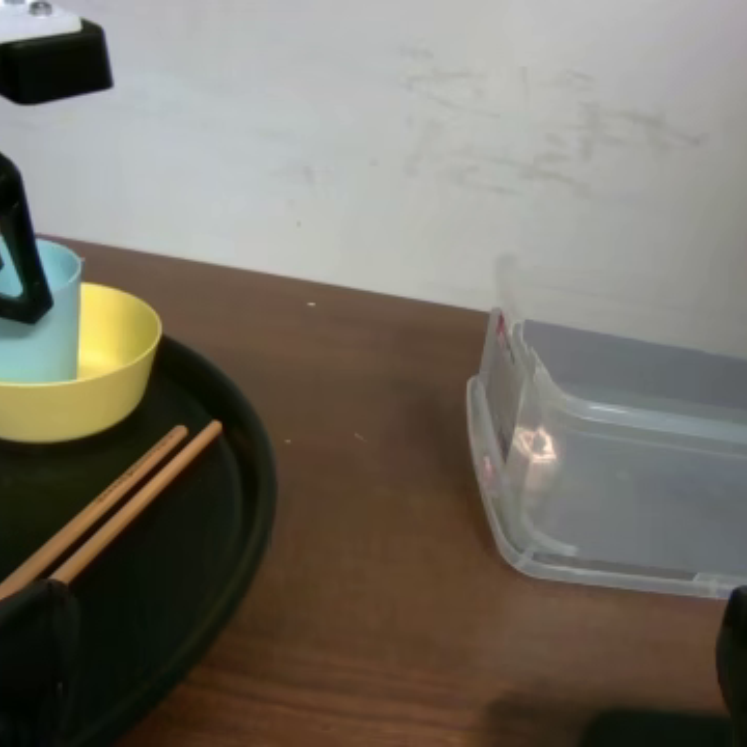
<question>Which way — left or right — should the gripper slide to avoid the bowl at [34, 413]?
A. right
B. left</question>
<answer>A</answer>
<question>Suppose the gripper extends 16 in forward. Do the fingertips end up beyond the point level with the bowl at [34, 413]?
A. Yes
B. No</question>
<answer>A</answer>
